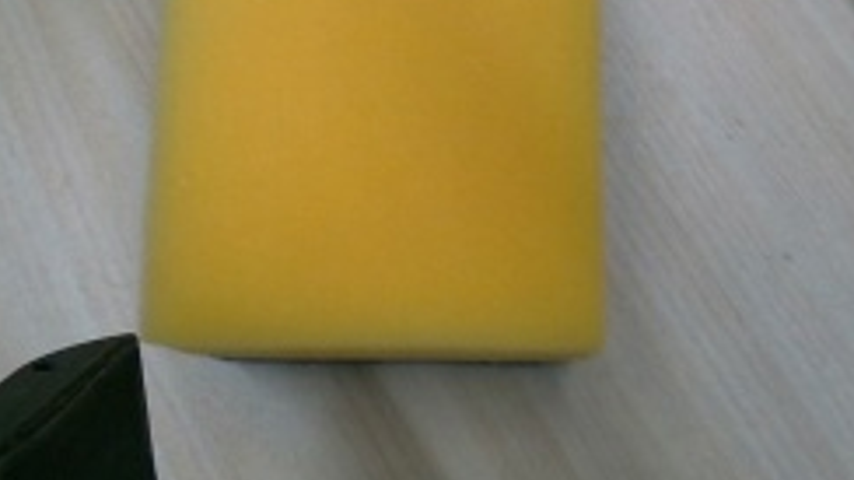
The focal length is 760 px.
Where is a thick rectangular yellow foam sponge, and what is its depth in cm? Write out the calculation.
Position in the image: (376, 215)
Opposite edges: (159, 126), (596, 126)
Size in pixels = 596 - 159 = 437 px
True size ≈ 6.5 cm
Distance from the camera = focal length × true size / size in pixels = 760 × 6.5 / 437 = 11.3 cm
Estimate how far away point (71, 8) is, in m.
0.158
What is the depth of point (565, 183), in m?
0.110
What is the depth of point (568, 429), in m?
0.142
